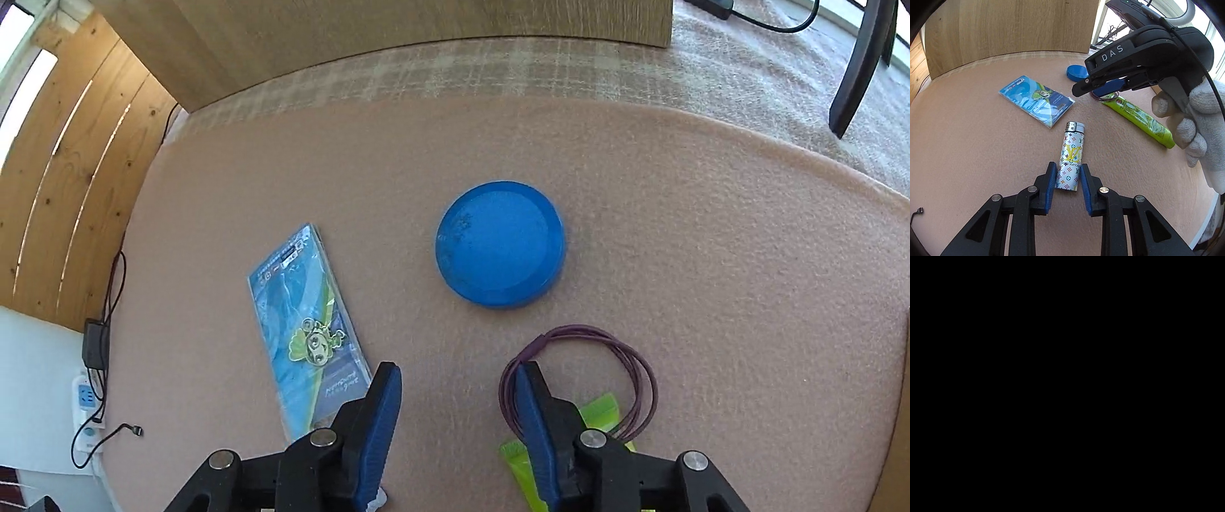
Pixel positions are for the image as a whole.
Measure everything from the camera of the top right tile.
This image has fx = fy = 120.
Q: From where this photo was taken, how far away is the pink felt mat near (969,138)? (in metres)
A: 0.123 metres.
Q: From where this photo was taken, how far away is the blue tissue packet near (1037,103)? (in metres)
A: 0.158 metres.
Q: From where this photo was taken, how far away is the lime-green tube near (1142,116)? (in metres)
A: 0.178 metres.
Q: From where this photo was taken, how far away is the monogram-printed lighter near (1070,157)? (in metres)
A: 0.124 metres.
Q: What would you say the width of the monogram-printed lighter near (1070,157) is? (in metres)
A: 0.023 metres.
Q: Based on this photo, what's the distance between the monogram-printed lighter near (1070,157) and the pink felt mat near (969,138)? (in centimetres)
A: 13.6 centimetres.
